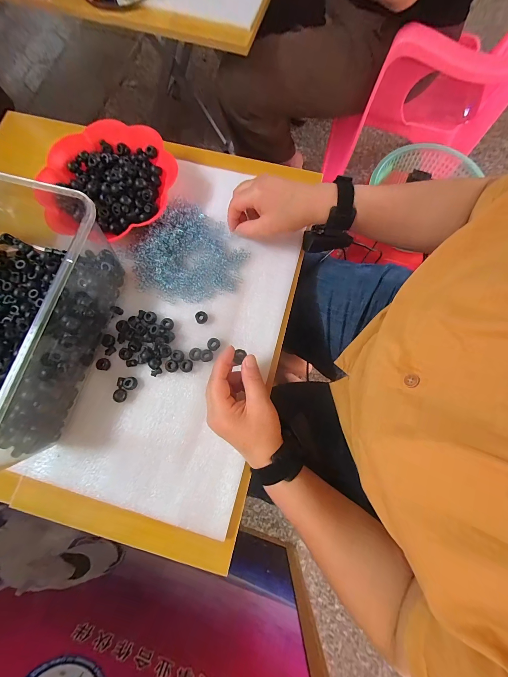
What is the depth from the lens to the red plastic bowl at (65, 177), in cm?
42.3
